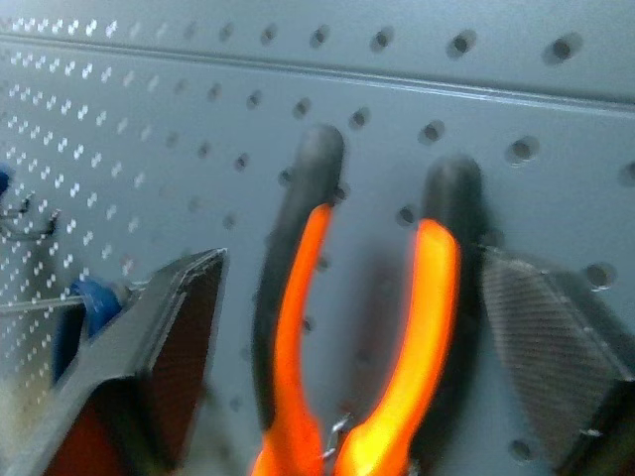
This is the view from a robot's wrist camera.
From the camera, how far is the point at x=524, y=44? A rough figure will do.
98 mm

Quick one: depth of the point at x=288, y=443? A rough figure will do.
89 mm

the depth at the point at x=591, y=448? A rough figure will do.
63 mm

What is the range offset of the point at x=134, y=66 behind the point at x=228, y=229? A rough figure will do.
38 mm

